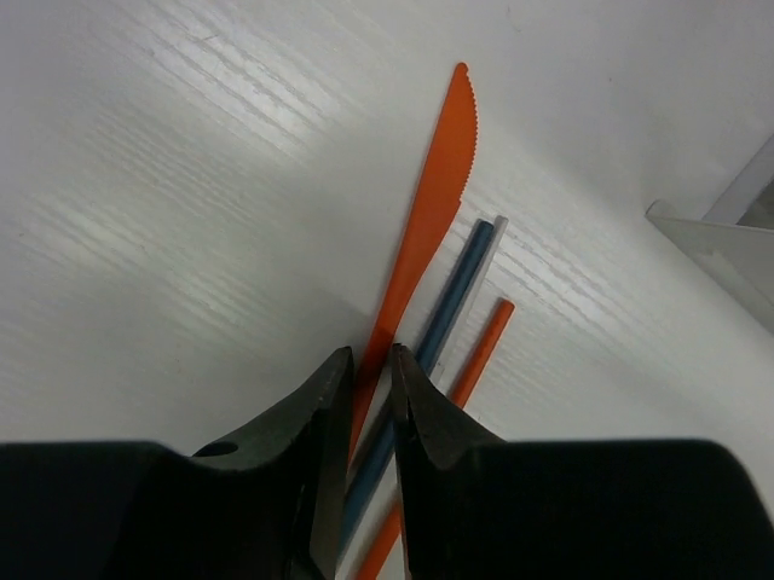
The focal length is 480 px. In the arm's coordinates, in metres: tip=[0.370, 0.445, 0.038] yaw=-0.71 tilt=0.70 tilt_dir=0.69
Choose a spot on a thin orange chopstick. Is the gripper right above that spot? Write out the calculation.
Thin orange chopstick: at (388, 534)
Going straight down, the gripper lands at: (372, 353)
Gap right in the image ≈ 0.005 m
Gap up in the image ≈ -0.069 m
Image right, in the arm's axes = (cos(yaw), sin(yaw)) = (cos(-0.71), sin(-0.71)) = (0.758, -0.652)
Image up, in the arm's axes = (-sin(yaw), cos(yaw)) = (0.652, 0.758)
Move = gap right × image right + gap up × image up = 0.005 × (0.758, -0.652) + (-0.069) × (0.652, 0.758) = (-0.041, -0.056) m
New position = tip + move = (0.370, 0.445) + (-0.041, -0.056) = (0.329, 0.389) m
Distance to move = √((-0.041)² + (-0.056)²) = 0.069 m
Lined up (within 0.02 m)? 0.069 ≥ 0.02, so no
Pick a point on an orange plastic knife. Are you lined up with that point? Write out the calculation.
Orange plastic knife: at (452, 145)
Going straight down, the gripper lands at: (372, 353)
Gap right in the image ≈ 0.025 m
Gap up in the image ≈ 0.063 m
Image right, in the arm's axes = (cos(yaw), sin(yaw)) = (cos(-0.71), sin(-0.71)) = (0.758, -0.652)
Image up, in the arm's axes = (-sin(yaw), cos(yaw)) = (0.652, 0.758)
Move = gap right × image right + gap up × image up = 0.025 × (0.758, -0.652) + 0.063 × (0.652, 0.758) = (0.060, 0.031) m
New position = tip + move = (0.370, 0.445) + (0.060, 0.031) = (0.430, 0.476) m
Distance to move = √(0.060² + 0.031²) = 0.068 m
Lined up (within 0.02 m)? 0.068 ≥ 0.02, so no
